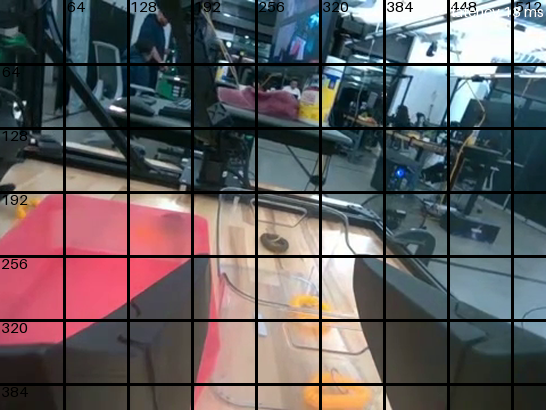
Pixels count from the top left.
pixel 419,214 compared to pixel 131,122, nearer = pixel 131,122
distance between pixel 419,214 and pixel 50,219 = 124 inches
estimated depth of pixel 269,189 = 34 inches
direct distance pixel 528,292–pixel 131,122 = 126 inches
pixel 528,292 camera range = 117 inches
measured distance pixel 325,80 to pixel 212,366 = 40 inches
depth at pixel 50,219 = 16 inches
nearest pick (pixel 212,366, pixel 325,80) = pixel 212,366
